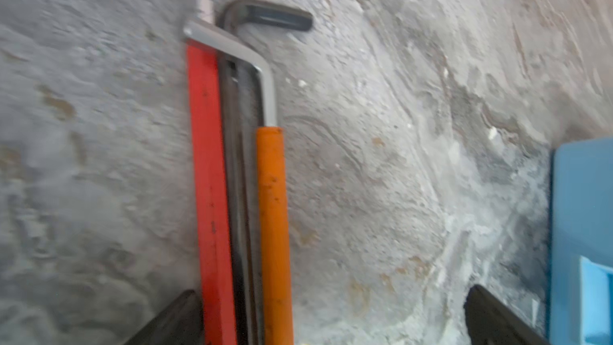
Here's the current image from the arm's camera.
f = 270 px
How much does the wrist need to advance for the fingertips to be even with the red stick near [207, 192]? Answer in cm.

Around 2.3 cm forward.

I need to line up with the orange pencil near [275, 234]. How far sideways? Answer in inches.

Close to 0.9 in to the left.

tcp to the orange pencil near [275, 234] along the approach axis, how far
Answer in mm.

22 mm along the approach axis.

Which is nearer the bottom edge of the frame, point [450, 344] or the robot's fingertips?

Point [450, 344] is nearer the bottom of the frame than the robot's fingertips.

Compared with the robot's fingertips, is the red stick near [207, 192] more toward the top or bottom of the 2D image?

The red stick near [207, 192] is nearer the top of the 2D image than the robot's fingertips.

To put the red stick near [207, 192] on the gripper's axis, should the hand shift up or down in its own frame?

Shift up.

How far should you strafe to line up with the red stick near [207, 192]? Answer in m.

About 0.047 m to the left.

